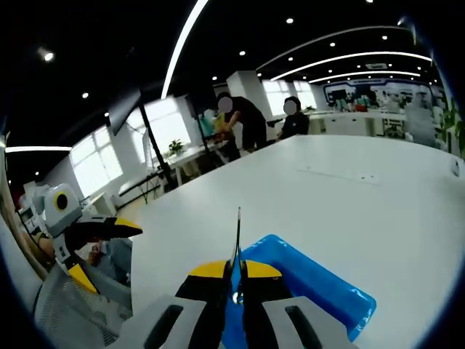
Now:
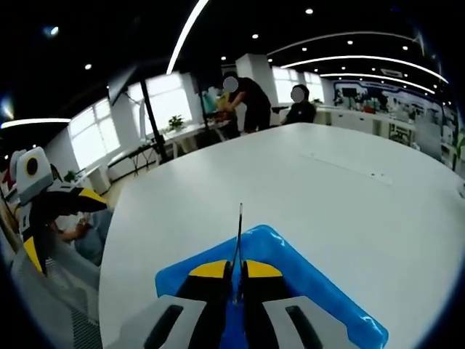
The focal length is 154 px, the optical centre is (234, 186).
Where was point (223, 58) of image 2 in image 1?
[214, 78]
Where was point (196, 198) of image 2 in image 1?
[210, 220]
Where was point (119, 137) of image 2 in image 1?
[121, 164]
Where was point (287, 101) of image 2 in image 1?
[280, 113]
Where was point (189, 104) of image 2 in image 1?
[187, 127]
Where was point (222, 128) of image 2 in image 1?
[222, 148]
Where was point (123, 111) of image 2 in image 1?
[122, 138]
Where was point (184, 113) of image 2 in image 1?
[182, 136]
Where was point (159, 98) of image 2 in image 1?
[157, 123]
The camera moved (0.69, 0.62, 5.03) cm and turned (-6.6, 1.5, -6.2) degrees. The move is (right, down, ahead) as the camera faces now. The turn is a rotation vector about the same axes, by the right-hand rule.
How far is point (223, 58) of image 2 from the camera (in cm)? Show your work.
In image 1: (214, 78)
Lens distortion: too large to triangulate
Depth ≈ 313.3 cm
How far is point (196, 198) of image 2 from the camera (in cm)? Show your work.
In image 1: (210, 220)
Lens distortion: small
With the camera's turn undone = (210, 220) rotated by (6.6, -1.5, 6.2) degrees = (204, 199)
Disparity in x = 204 - 196 = 8 px, too small to triangulate
Depth ≈ 32.7 cm
